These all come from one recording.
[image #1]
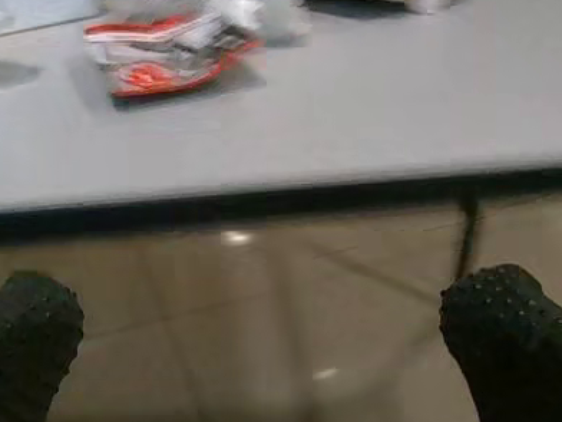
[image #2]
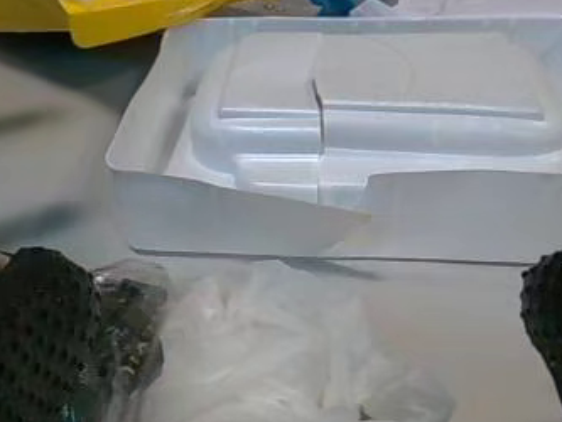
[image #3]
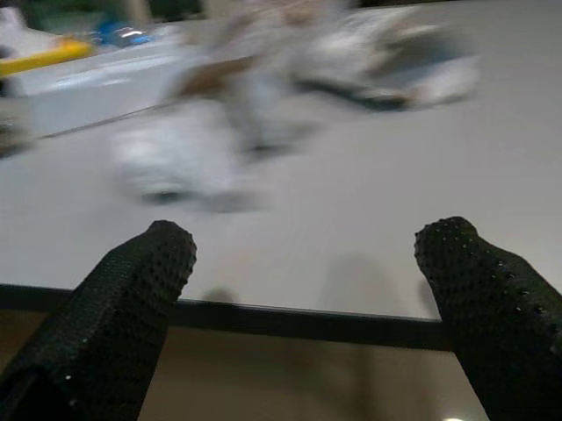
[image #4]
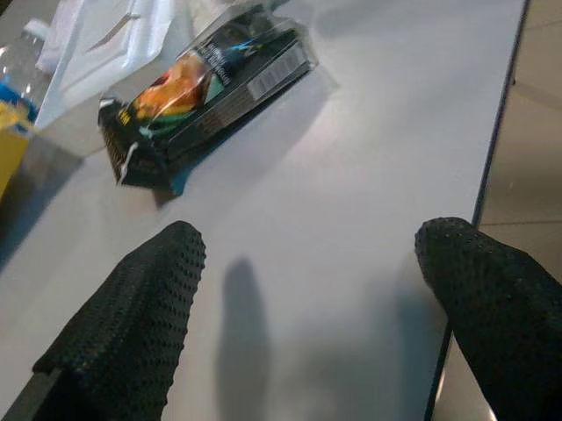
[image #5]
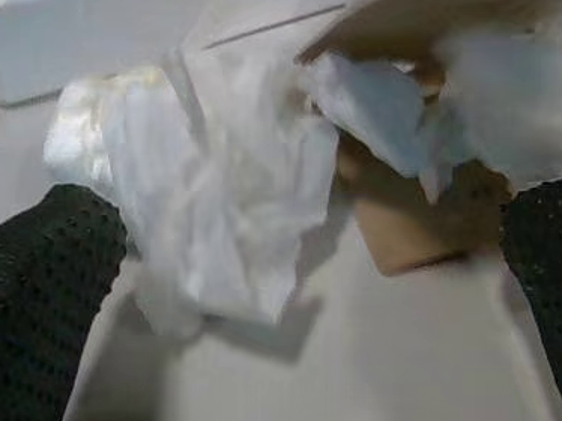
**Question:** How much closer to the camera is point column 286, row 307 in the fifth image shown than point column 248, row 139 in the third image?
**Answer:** 11.1 centimetres

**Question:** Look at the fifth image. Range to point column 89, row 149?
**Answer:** 11.2 centimetres

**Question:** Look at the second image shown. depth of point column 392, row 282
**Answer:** 17.6 centimetres

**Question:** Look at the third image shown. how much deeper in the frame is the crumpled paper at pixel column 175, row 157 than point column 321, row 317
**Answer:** 4.6 centimetres

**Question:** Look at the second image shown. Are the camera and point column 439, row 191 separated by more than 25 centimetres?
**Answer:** no

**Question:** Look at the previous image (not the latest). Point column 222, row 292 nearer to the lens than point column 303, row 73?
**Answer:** yes

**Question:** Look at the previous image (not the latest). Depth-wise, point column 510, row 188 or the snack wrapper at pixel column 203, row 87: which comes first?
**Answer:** point column 510, row 188

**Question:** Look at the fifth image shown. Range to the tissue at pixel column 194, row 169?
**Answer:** 10.8 centimetres

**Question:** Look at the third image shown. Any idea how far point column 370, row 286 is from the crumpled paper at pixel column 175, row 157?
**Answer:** 11.2 centimetres

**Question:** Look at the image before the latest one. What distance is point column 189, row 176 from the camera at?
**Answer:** 16.0 centimetres

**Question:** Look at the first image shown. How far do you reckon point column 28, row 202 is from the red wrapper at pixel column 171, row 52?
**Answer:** 11.0 centimetres

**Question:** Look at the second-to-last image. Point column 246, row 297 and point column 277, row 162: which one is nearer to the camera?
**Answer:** point column 246, row 297

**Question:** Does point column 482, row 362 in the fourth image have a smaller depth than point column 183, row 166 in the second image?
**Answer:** yes

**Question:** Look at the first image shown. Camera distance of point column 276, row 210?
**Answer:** 20.1 centimetres

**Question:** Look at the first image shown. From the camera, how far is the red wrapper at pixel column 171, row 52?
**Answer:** 26.5 centimetres

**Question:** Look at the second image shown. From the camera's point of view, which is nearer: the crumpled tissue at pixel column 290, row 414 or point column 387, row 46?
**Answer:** the crumpled tissue at pixel column 290, row 414

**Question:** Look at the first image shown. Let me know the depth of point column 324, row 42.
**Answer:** 30.0 centimetres

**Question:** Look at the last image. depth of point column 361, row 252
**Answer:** 12.4 centimetres

